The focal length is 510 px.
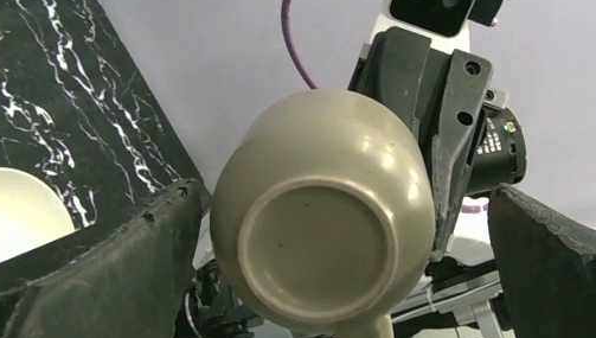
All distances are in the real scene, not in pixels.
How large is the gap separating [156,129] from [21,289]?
28.51 inches

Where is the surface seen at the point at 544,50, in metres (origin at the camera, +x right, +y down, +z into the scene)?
(0.339, -0.162, 0.664)

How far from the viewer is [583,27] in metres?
0.642

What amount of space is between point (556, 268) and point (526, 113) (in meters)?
0.670

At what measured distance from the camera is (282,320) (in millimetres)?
135

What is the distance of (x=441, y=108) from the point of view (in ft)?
0.723

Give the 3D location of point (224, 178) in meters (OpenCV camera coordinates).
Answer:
(-0.019, 0.002, 0.136)

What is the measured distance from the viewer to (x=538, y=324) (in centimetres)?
10.6

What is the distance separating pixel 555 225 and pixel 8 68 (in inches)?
24.01

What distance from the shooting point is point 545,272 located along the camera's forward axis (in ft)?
0.332

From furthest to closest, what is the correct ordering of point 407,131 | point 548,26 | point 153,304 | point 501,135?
1. point 548,26
2. point 501,135
3. point 407,131
4. point 153,304

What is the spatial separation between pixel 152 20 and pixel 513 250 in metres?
0.756

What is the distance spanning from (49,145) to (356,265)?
21.48 inches

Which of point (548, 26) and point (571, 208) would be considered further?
point (571, 208)

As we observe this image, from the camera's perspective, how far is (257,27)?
0.753 m

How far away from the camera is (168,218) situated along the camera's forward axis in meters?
0.127

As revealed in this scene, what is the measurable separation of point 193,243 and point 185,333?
18.17 inches

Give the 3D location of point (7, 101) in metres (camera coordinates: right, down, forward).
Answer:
(-0.302, -0.072, 0.561)

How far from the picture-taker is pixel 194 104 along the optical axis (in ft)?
2.695

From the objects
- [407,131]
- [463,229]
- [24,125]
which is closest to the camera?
[407,131]

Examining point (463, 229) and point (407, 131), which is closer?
point (407, 131)

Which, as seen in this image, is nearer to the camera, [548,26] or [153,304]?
[153,304]

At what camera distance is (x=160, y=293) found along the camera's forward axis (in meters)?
0.124
